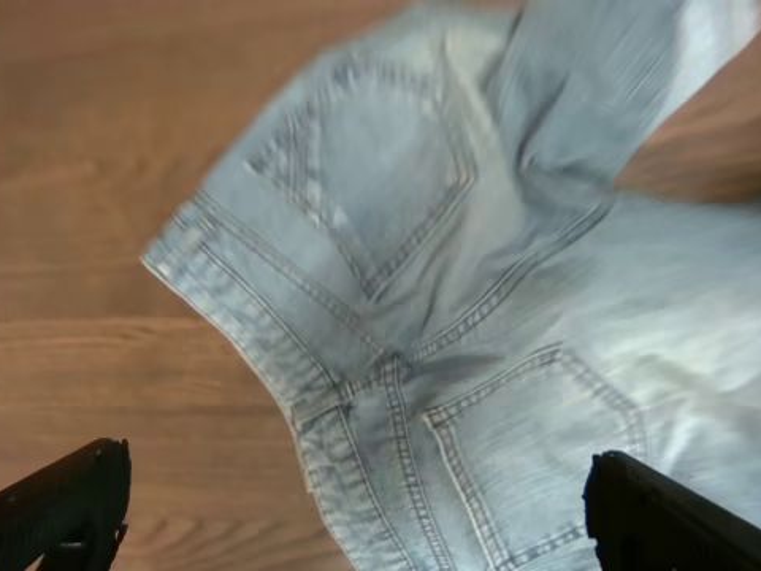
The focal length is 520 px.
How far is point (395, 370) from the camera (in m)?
0.357
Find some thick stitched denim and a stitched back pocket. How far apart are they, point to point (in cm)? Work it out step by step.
Thick stitched denim: at (495, 319), depth ≈ 33.5 cm
Stitched back pocket: at (523, 430), depth ≈ 34.2 cm
Gap across the image ≈ 7.7 cm
Depth gap = 34.2 − 33.5 = 0.7 cm
Distance = √(gap across the image² + depth gap²) = √(7.7² + 0.7²) = 7.7 cm
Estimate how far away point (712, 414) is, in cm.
34.0
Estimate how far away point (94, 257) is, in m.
0.400
